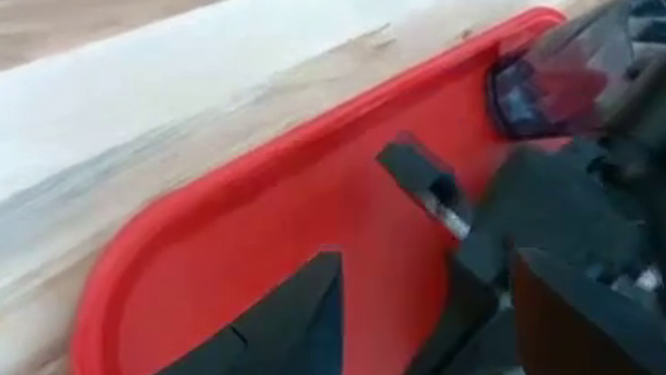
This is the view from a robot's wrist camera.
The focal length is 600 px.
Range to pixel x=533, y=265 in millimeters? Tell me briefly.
95 millimetres.
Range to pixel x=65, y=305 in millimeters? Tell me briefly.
241 millimetres.
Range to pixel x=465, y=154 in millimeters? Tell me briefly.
403 millimetres.
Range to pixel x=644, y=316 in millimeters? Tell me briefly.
75 millimetres.
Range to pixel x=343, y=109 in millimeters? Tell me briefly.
317 millimetres.
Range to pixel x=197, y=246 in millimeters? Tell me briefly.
276 millimetres.
